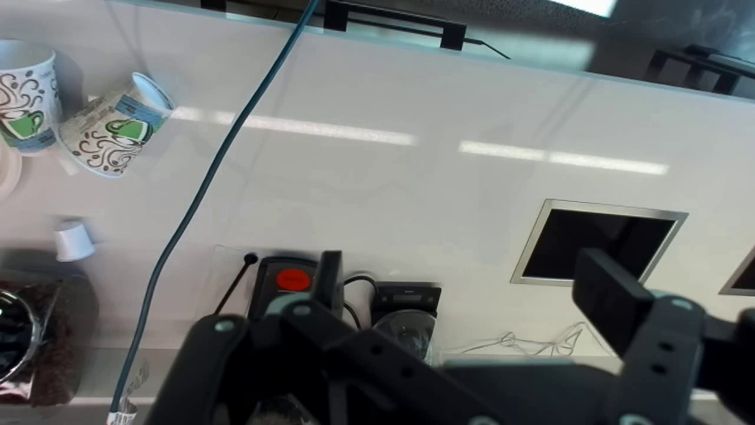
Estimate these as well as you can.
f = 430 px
**Question:** Estimate the actual length of the paper coffee cup at <106, 133>. Report lengths in m.
**Answer:** about 0.130 meters

